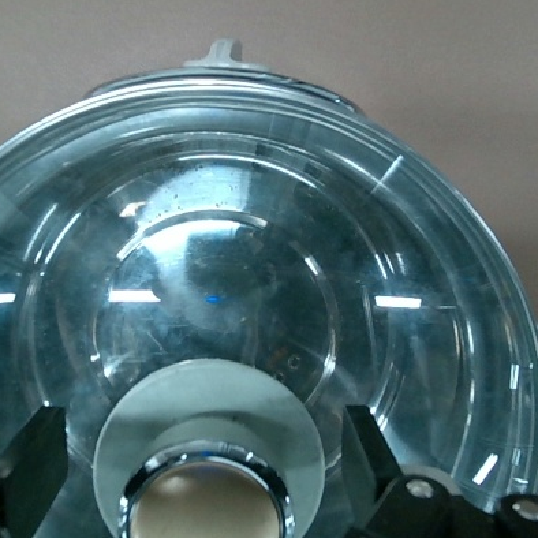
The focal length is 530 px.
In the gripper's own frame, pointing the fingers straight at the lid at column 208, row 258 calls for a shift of 1 millimeter to the left and 45 millimeters up.
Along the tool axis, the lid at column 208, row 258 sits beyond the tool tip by 38 millimeters.
